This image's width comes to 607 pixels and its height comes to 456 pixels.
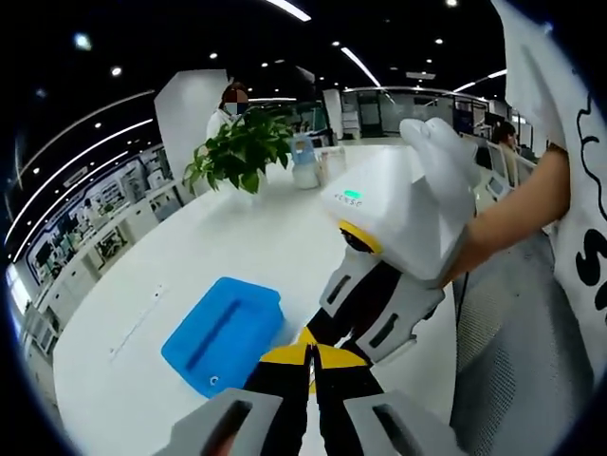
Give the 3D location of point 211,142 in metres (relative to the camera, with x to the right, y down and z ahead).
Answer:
(-0.320, -0.324, 0.512)

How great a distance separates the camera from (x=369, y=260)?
0.14 metres

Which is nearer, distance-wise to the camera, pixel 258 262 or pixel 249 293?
pixel 249 293

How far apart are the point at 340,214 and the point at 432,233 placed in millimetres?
45

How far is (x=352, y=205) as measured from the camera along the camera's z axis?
0.09 meters

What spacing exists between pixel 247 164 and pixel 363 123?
530.5cm

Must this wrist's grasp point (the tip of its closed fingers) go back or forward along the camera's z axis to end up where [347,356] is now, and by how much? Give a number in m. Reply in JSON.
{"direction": "back", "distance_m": 0.028}

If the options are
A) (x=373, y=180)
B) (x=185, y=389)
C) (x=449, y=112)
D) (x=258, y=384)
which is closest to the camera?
(x=258, y=384)

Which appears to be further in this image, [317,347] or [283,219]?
[283,219]

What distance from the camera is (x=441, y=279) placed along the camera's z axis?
94mm

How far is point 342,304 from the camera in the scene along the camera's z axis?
14.4 centimetres

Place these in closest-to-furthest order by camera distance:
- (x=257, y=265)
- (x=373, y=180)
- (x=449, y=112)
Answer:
(x=373, y=180) < (x=257, y=265) < (x=449, y=112)

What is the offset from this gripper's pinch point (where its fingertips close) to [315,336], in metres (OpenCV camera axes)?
(-0.002, 0.018, 0.036)

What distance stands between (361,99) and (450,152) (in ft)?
19.00

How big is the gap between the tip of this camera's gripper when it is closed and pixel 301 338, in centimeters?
5.0

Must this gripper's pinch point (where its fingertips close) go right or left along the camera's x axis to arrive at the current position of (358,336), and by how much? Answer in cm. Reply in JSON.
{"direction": "right", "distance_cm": 2.9}

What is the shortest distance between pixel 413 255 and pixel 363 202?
0.03m

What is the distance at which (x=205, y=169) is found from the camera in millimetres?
537

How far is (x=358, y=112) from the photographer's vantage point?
175.24 inches

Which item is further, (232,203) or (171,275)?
(232,203)

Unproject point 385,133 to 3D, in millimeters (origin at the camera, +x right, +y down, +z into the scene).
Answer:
(2005, -3059, 4632)

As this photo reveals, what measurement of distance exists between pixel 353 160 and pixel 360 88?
4.87 m

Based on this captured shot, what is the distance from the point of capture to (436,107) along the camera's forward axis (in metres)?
3.60

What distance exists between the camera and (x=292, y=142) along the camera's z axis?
2.006ft

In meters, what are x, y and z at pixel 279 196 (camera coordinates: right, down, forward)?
(-0.124, -0.176, 0.710)

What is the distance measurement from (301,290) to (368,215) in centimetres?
26.9

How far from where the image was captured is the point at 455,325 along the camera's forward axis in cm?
21.4
